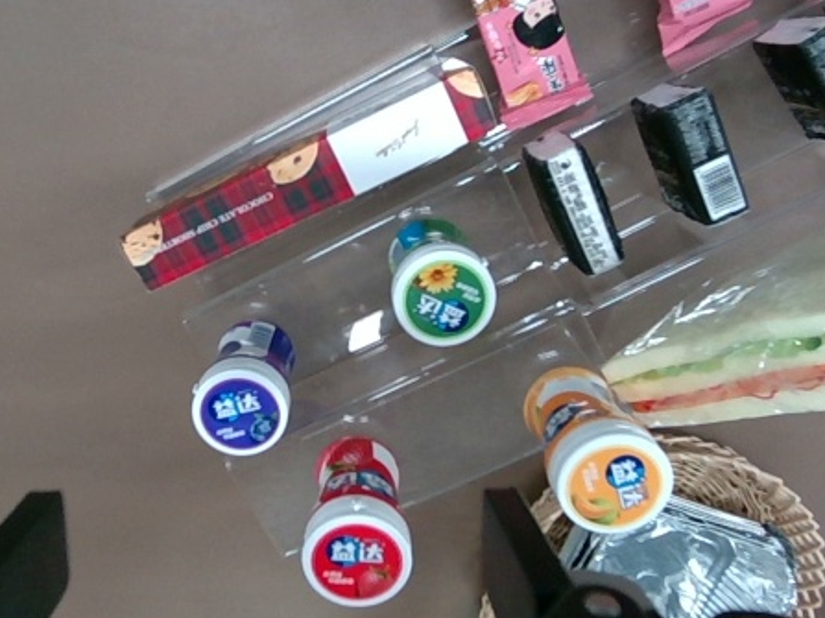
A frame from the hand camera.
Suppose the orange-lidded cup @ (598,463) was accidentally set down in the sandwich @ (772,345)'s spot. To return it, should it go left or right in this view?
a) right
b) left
b
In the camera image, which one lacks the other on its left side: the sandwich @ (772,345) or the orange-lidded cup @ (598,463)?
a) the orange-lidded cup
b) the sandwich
a
